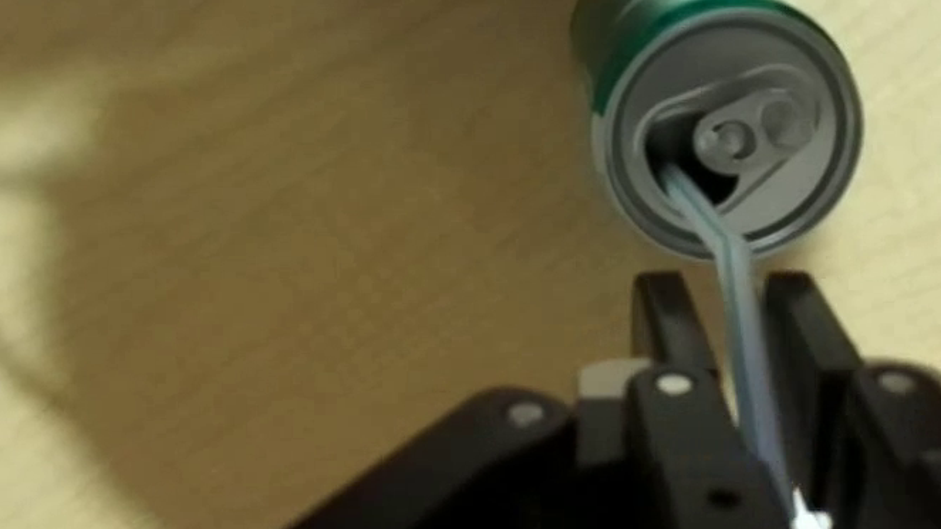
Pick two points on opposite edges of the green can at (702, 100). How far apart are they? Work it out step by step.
Actual span ≈ 5.3 cm
Opposite edges: (589, 122), (851, 72)
Apparent span = √((851 - 589)² + (122 - 72)²) = 267 px
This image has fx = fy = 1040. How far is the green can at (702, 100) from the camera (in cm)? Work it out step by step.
Depth = focal length × actual span / apparent span = 1040 × 5.3 / 267 = 20.6 cm
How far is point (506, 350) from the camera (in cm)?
34.6
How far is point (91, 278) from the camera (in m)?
0.333
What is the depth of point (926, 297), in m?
0.343
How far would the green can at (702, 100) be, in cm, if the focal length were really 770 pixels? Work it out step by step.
Depth = focal length × actual span / apparent span = 770 × 5.3 / 267 = 15.3 cm
